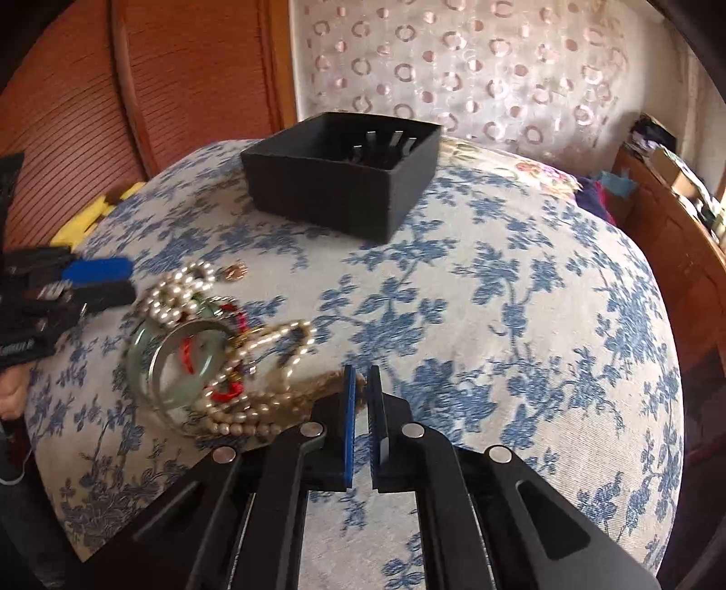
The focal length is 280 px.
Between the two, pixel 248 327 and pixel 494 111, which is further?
pixel 494 111

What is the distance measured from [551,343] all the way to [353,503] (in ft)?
0.45

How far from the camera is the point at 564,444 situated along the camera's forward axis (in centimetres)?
10.1

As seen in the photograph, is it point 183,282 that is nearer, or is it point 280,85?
point 183,282

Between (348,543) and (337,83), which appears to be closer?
(348,543)

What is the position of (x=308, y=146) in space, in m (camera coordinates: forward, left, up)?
(0.242, 0.052, 0.159)

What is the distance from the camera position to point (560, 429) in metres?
0.11

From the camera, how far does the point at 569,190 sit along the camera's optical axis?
0.85 metres

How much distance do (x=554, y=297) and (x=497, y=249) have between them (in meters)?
0.06

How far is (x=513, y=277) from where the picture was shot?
0.17 meters

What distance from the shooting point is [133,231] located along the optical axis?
0.747ft

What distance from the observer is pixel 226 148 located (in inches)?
13.81

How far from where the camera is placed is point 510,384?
0.408 feet

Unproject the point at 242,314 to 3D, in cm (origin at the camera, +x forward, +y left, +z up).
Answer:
(15.0, 6.8, -0.5)

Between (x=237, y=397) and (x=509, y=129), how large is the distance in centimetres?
210.7

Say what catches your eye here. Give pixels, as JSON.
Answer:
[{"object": "thin brown bead strand", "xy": [327, 379]}]

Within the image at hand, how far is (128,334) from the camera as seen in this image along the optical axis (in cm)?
14.6

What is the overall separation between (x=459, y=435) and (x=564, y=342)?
9.0 centimetres
